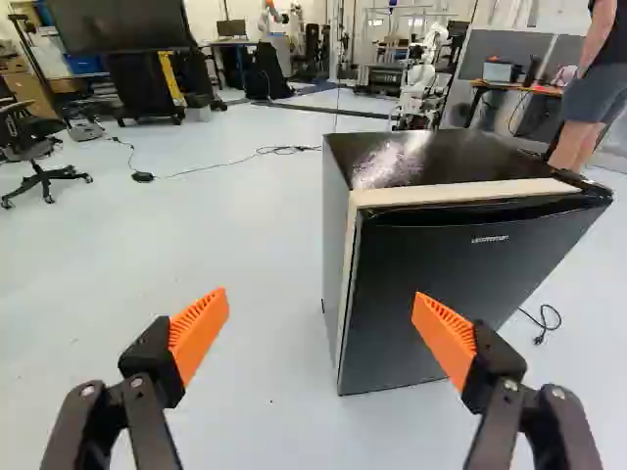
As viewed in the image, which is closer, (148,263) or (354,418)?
(354,418)

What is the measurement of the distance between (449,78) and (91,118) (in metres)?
4.718

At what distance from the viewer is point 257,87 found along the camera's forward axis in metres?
4.785

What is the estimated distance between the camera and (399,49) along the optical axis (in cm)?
542.8

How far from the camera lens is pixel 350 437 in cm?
75.2

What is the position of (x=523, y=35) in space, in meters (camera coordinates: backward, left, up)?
(-2.114, -1.885, 2.002)

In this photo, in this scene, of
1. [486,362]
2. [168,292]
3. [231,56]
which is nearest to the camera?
[486,362]

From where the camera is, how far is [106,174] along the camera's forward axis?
7.341ft

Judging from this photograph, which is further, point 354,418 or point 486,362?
point 354,418

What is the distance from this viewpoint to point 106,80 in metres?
3.678

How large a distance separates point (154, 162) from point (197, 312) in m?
3.050

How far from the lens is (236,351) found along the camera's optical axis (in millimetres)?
962

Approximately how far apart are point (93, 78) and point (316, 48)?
5047 mm

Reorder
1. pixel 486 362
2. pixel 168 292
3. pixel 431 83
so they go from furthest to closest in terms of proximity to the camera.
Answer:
pixel 431 83 > pixel 168 292 > pixel 486 362

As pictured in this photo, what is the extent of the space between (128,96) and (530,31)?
4734mm

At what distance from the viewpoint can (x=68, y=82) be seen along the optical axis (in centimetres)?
351.9

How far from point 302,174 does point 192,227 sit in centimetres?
111.4

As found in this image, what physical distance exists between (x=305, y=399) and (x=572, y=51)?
3.489 meters

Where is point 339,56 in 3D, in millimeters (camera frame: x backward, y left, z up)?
(-6109, -393, 5030)

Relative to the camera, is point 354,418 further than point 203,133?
No

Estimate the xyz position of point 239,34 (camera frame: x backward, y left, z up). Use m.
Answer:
(-4.665, 1.739, 4.325)

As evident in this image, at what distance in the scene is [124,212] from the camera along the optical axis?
1737 mm

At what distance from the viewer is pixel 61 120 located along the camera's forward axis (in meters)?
3.147
